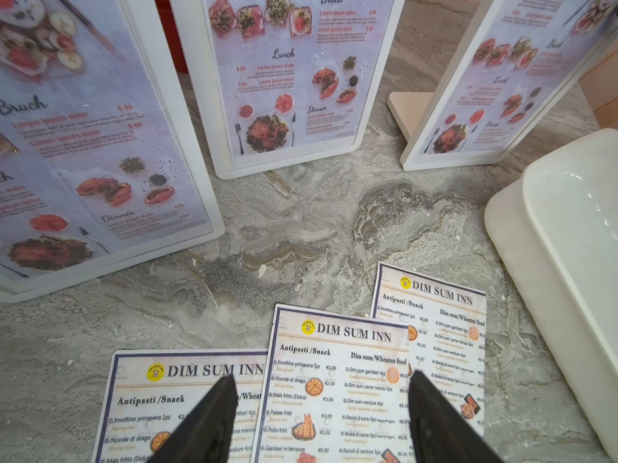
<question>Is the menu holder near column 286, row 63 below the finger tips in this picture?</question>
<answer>No.</answer>
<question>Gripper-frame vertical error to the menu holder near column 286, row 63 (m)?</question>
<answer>0.109 m up.</answer>
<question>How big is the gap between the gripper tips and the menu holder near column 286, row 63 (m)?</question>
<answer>Approximately 0.205 m.</answer>
